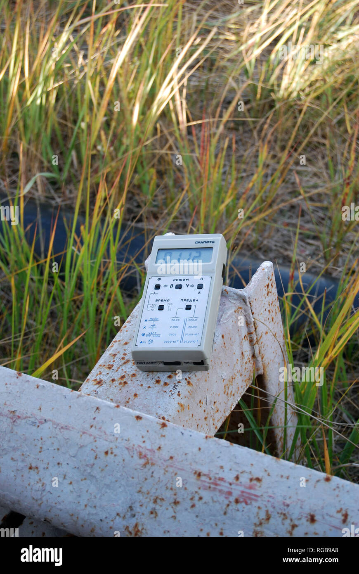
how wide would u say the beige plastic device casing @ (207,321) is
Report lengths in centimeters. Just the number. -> 7.5
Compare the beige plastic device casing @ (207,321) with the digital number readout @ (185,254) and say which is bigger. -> beige plastic device casing
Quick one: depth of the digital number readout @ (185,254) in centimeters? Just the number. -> 82.0
